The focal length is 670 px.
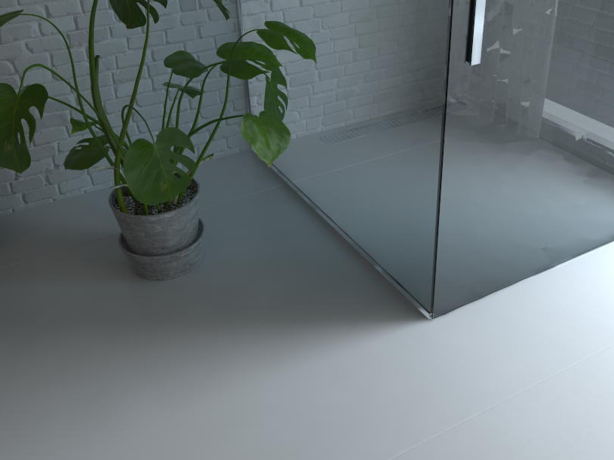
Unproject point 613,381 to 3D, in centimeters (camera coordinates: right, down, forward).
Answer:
(85, 42, 186)

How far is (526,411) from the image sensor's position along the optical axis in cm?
179

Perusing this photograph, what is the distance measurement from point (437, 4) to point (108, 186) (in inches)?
70.8

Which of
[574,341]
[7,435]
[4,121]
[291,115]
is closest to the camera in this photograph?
[4,121]

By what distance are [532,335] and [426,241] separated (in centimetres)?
43

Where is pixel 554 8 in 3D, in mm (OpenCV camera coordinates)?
(655, -584, 1711)

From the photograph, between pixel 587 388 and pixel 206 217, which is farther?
pixel 206 217

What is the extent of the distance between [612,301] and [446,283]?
560mm

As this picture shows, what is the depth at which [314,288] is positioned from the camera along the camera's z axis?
7.41 feet

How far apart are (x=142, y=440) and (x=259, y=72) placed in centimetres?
113

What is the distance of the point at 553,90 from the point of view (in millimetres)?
1858

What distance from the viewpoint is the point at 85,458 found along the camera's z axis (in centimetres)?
174

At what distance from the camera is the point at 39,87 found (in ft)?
5.43

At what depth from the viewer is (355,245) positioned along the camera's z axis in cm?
243

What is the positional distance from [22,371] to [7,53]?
46.8 inches

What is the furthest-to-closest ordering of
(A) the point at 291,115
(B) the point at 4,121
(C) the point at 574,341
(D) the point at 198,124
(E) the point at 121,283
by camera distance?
1. (D) the point at 198,124
2. (A) the point at 291,115
3. (E) the point at 121,283
4. (C) the point at 574,341
5. (B) the point at 4,121

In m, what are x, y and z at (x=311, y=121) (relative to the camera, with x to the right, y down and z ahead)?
(0.02, -0.41, 2.46)

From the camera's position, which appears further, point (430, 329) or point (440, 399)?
point (430, 329)

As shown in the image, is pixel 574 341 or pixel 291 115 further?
pixel 291 115

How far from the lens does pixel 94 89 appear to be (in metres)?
2.05

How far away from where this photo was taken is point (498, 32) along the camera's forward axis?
1.66m

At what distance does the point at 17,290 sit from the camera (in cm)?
232

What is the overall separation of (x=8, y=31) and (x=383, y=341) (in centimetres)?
174
